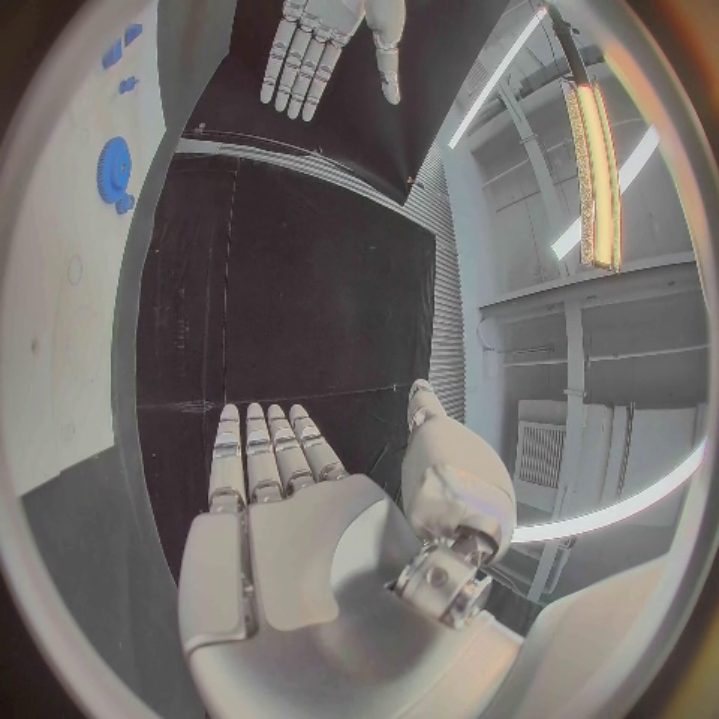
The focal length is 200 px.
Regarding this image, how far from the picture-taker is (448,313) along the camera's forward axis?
1330 mm

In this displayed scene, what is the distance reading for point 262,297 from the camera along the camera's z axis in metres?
0.729

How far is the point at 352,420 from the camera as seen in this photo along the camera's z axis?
0.925m

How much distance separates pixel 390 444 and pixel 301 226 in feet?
3.057

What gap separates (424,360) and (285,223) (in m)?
0.928

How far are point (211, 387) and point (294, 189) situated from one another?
0.742 metres

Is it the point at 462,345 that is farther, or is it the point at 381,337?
the point at 462,345

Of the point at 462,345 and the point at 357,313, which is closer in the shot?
the point at 357,313

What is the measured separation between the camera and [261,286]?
0.724 meters

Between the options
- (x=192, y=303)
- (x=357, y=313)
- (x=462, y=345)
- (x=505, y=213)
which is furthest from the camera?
(x=505, y=213)

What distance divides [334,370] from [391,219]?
28.68 inches

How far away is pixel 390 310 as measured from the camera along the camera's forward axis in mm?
1011

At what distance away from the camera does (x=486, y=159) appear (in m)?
1.802

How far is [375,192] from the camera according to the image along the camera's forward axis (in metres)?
0.972

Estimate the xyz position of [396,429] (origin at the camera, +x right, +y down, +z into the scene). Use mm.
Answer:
(233, 296, 1043)

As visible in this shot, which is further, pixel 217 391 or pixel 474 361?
pixel 474 361

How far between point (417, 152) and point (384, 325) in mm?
821

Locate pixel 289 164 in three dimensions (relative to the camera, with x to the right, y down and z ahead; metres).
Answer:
(-0.287, -0.719, 0.743)

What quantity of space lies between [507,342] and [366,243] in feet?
5.809

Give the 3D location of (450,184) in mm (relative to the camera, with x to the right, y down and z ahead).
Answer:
(915, -1312, 1508)

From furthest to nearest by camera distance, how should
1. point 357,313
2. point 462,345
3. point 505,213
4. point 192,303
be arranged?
point 505,213, point 462,345, point 357,313, point 192,303

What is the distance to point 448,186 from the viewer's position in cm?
149.1

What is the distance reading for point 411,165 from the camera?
926mm
